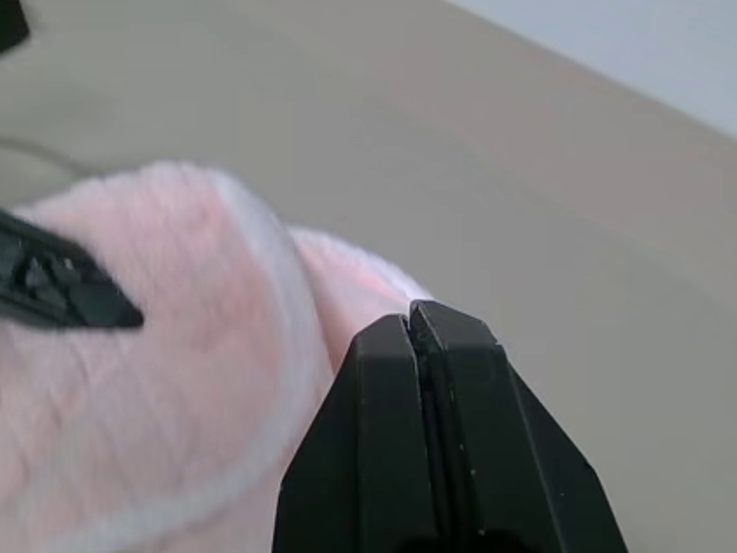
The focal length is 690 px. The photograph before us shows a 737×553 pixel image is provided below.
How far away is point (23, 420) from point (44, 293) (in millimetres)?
40

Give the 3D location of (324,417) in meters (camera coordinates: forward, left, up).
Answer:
(0.071, 0.005, -0.015)

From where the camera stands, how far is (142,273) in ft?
0.638

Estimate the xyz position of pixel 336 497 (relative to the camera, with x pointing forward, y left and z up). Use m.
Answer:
(0.063, 0.003, -0.020)

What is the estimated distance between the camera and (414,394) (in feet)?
0.234

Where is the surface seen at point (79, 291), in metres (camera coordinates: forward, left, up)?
(0.187, 0.079, -0.004)

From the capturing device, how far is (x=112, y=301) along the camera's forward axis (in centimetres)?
18.7

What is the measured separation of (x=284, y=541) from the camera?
0.195 feet

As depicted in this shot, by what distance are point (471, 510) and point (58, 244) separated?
16.3cm

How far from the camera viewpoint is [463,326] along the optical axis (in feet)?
0.272

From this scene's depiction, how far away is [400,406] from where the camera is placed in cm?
6.9

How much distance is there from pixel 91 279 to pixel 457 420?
14.9cm

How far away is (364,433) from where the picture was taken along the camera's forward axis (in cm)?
6.6

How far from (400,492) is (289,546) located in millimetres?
11

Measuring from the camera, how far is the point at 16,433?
0.157m

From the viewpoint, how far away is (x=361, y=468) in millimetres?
63
